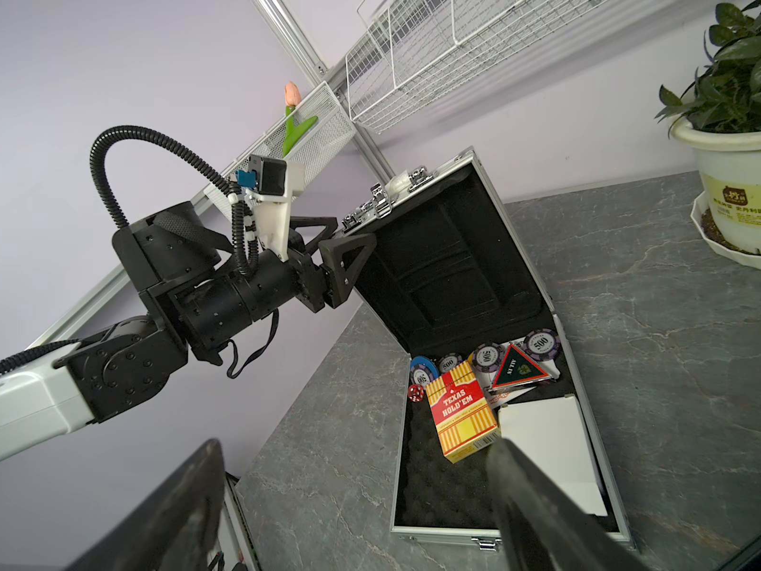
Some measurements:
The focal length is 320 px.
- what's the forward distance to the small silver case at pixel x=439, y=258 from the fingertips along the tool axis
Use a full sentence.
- Counting only the direction the gripper points, the small silver case at pixel x=439, y=258 is ahead of the jaw tips by 0.257 meters.
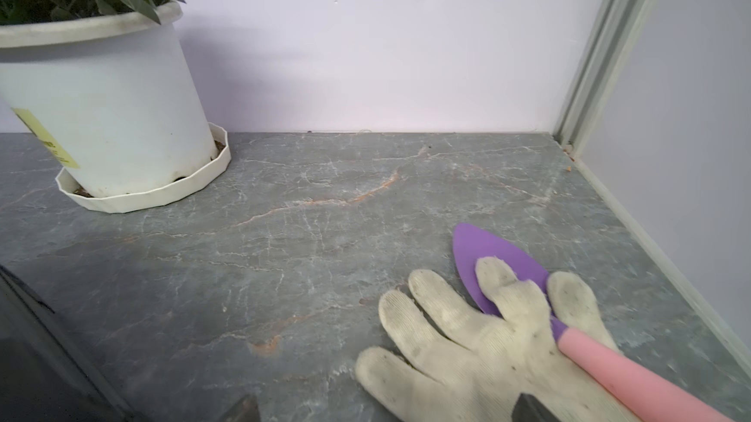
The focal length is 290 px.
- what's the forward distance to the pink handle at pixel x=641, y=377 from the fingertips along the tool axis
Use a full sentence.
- Counting only the direction the gripper points, the pink handle at pixel x=641, y=377 is ahead of the jaw tips by 0.048 meters.
